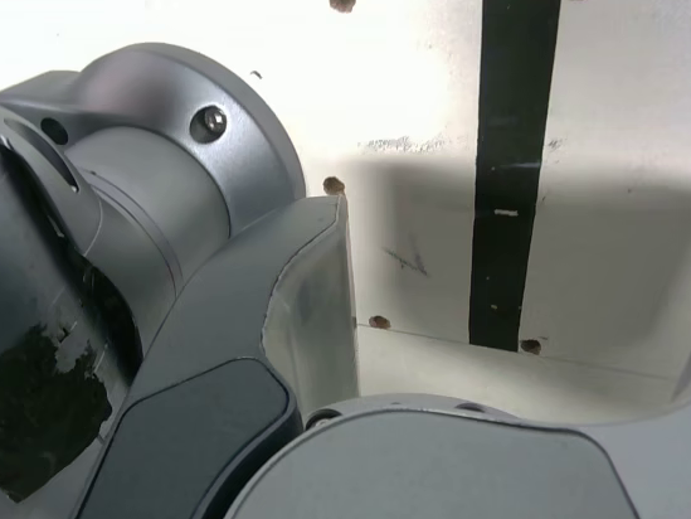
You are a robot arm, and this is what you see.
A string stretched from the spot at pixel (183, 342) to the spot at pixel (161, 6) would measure 13.3 cm.
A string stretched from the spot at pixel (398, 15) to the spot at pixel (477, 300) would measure 11.0 cm.
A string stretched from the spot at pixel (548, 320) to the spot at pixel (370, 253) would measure 7.4 cm.
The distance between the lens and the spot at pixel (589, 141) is 14.4 cm.
